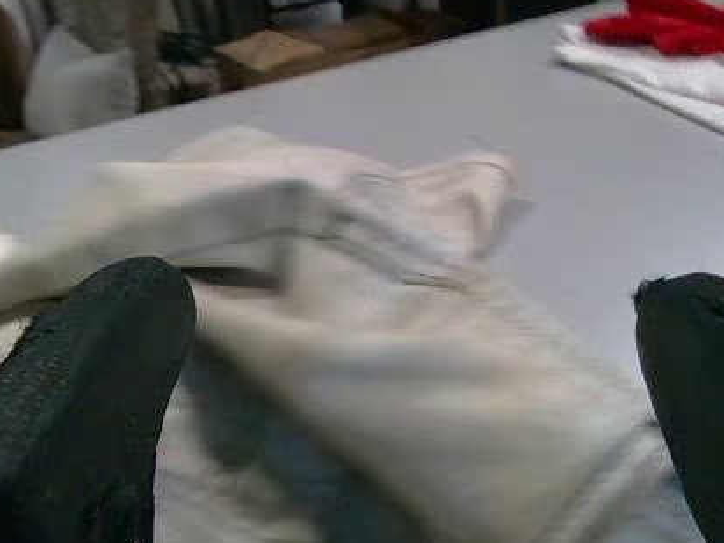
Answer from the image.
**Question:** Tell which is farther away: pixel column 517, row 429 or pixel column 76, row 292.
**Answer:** pixel column 517, row 429

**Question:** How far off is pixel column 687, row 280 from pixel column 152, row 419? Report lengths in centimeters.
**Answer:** 6.9cm

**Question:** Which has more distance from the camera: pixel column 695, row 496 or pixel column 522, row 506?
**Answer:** pixel column 522, row 506

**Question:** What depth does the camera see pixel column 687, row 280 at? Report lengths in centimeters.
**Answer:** 9.0cm

